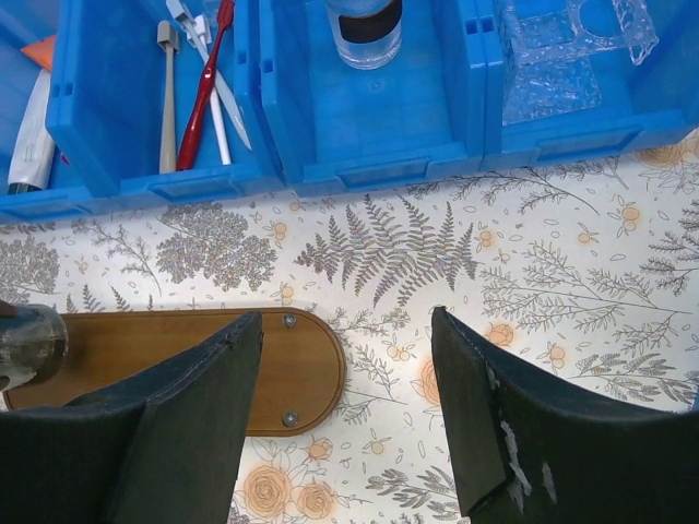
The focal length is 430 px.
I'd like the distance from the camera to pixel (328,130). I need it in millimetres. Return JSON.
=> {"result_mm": 404}
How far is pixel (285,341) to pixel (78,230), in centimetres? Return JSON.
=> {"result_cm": 25.8}
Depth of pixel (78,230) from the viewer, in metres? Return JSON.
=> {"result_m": 0.429}
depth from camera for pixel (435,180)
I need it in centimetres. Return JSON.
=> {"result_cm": 38.0}
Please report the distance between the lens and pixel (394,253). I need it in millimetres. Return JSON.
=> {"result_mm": 372}
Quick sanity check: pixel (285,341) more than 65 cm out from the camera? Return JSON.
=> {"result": false}
